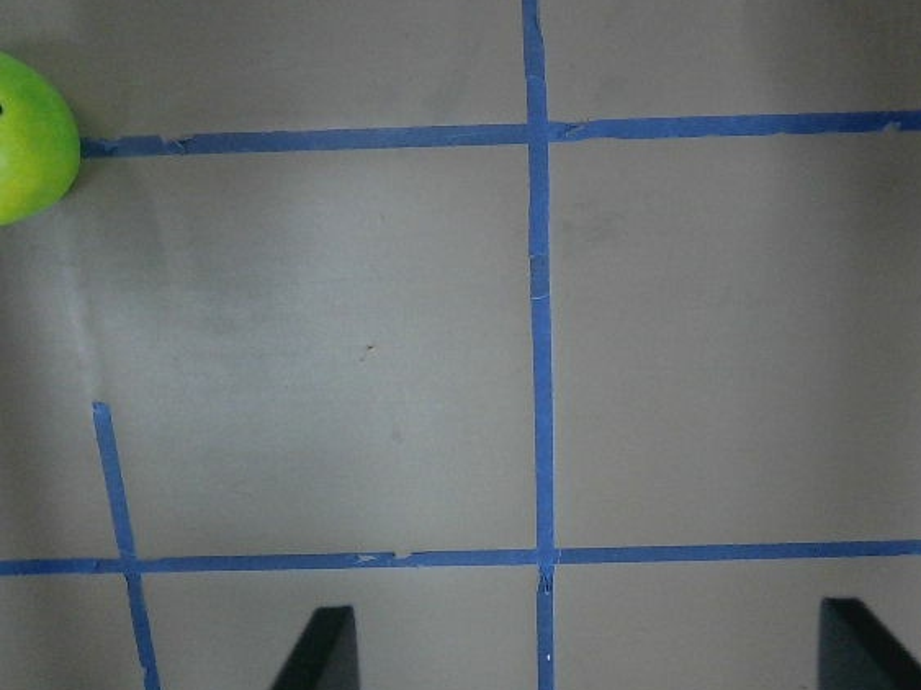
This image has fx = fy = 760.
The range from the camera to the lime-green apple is 0.332 m.
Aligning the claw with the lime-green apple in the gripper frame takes 0.227 m left and 0.135 m up.
